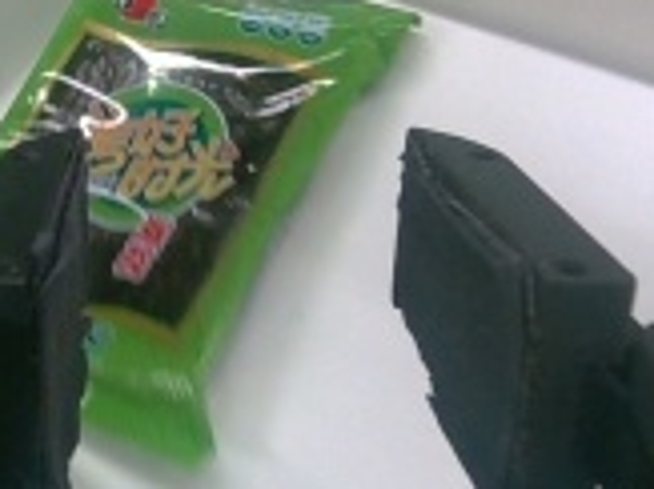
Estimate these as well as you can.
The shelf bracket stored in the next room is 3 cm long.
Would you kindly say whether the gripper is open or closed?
The gripper is open.
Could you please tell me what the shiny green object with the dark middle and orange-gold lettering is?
It is a sealed plastic packet, apparently of a snack food.
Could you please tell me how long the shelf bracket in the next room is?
The shelf bracket is 3 cm long.
How far off is the spot at (515, 294) from the packet at (186, 170)? Answer in cm.
About 17.5 cm.
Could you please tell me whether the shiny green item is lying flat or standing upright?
Lying flat
